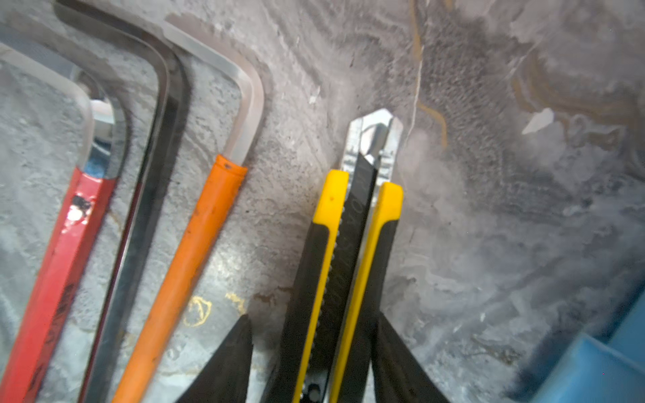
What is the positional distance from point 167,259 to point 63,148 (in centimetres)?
5.5

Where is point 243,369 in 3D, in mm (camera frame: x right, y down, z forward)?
(-23, 59, 82)

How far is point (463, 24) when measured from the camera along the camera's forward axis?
82mm

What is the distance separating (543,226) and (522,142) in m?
0.035

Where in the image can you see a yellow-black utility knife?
(336, 261)

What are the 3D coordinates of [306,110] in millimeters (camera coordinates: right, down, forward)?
(0, -31, 86)

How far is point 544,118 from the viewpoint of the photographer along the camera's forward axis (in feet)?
0.287

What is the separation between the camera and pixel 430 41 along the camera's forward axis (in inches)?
3.26

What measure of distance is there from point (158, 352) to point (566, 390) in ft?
0.547

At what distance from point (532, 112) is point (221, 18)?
12.2 cm

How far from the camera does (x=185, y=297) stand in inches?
3.49

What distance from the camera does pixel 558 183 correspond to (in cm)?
9.1

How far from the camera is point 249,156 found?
88 mm

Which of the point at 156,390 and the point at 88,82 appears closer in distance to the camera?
the point at 88,82

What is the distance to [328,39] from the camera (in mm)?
82

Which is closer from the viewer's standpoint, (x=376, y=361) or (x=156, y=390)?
(x=376, y=361)

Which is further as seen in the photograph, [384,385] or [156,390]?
[156,390]

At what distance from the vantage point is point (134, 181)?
8.9 centimetres
